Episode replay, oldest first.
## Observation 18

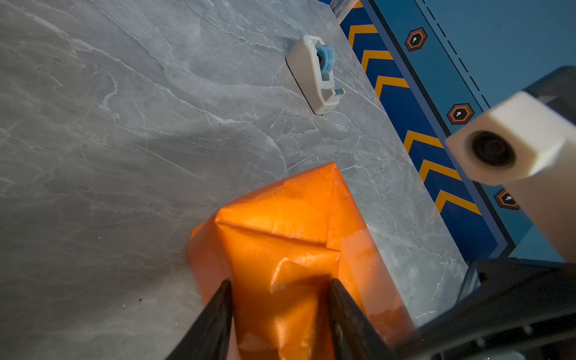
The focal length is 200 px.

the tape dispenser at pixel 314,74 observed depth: 331 mm
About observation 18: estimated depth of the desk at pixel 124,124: 193 mm
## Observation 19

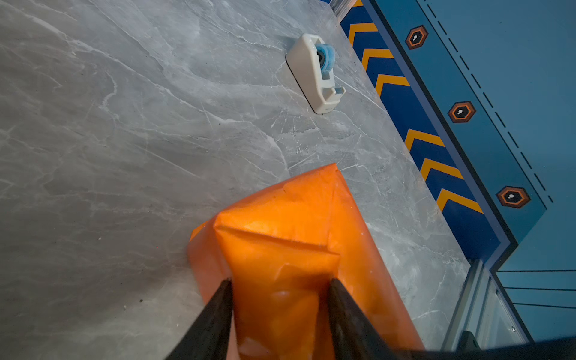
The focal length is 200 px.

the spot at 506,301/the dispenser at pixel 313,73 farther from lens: the spot at 506,301
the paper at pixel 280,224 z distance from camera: 90 mm
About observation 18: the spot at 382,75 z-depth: 558 mm
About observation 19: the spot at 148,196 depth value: 182 mm
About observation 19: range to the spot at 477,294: 424 mm
